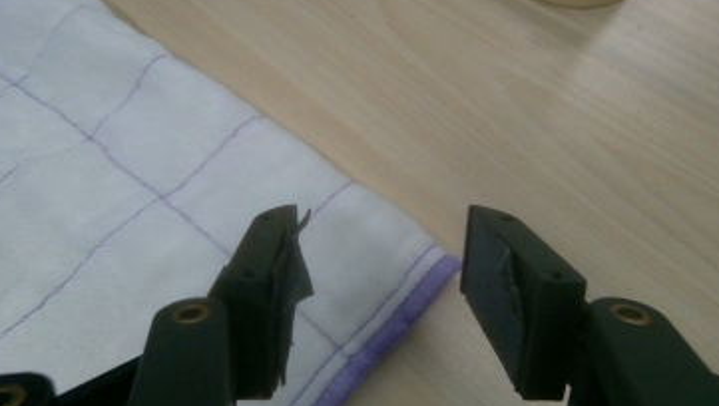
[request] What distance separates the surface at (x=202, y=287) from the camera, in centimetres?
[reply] 14.5 cm
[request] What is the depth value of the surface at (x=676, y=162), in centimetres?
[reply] 16.9 cm
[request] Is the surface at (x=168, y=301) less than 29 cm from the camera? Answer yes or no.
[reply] Yes
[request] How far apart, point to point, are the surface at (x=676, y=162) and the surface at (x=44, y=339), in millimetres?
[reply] 235 mm
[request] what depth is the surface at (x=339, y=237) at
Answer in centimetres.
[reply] 15.4 cm
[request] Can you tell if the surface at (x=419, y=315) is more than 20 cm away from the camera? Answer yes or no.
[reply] No
